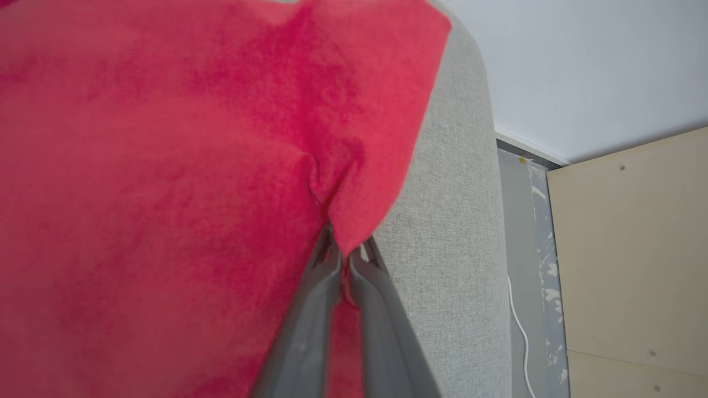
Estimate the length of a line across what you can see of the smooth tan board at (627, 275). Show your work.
Real size ≈ 58.1 cm
Edges: (627, 150), (627, 361)
Size in the image = 361 - 150 = 211 px
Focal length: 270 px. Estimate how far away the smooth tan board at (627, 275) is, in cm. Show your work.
Distance from the camera = focal length × real size / size in the image = 270 × 58.1 / 211 = 74.3 cm
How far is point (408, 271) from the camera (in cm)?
18.0
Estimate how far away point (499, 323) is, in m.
0.230
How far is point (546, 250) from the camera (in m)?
0.868
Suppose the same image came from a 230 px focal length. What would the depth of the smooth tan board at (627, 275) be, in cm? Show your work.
Distance from the camera = focal length × real size / size in the image = 230 × 58.1 / 211 = 63.3 cm
